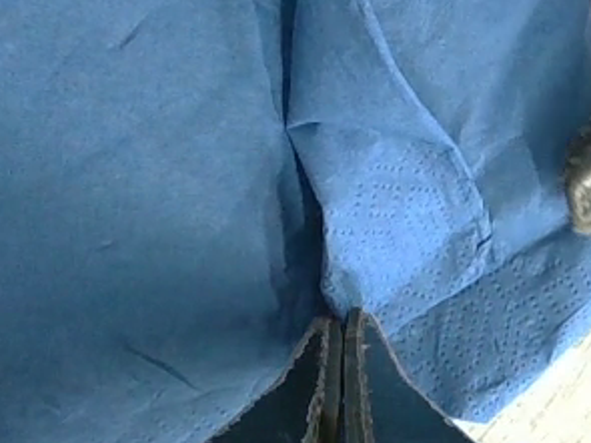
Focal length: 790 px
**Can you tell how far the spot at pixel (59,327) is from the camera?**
4.8 in

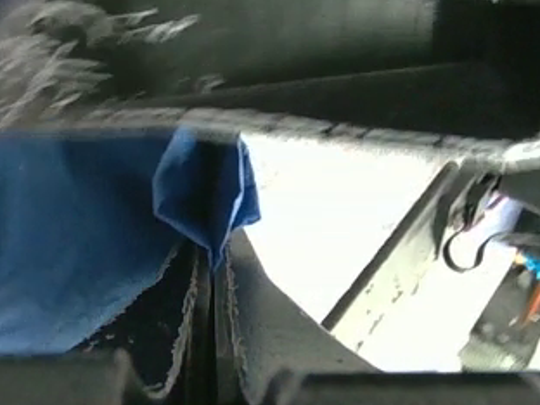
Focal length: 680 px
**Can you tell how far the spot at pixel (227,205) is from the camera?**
4.9 in

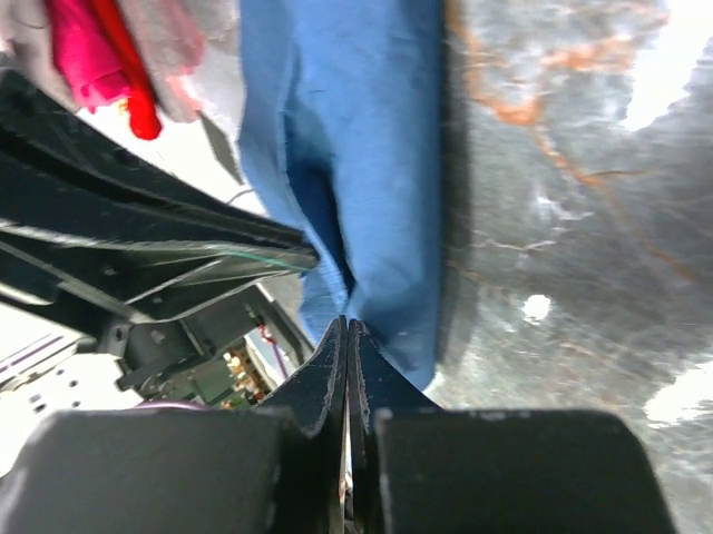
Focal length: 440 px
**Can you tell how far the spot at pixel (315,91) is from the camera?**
4.4 in

